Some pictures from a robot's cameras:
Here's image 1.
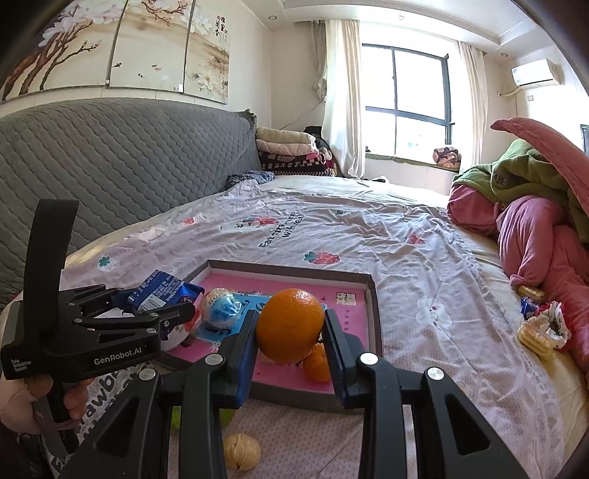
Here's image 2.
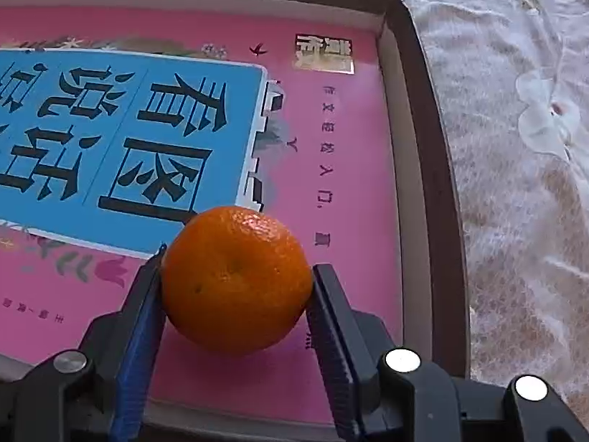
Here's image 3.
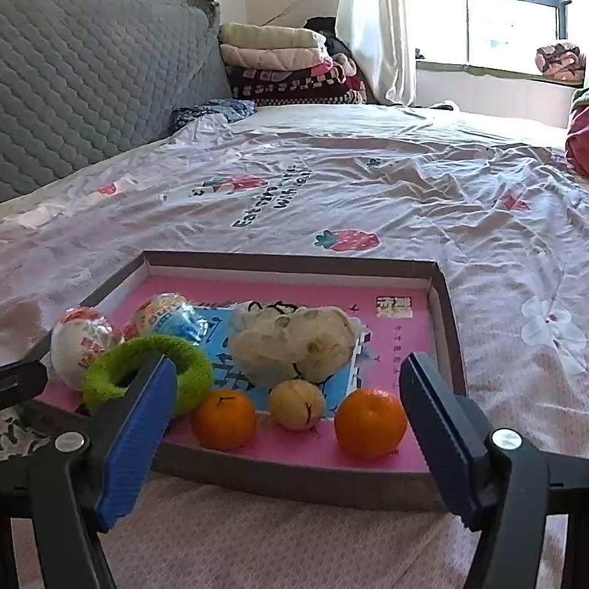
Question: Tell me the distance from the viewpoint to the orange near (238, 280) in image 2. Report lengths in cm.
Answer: 10 centimeters.

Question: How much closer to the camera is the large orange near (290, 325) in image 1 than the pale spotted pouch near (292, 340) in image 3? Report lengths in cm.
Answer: 14 centimeters.

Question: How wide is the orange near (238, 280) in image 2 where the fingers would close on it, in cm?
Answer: 4 centimeters.

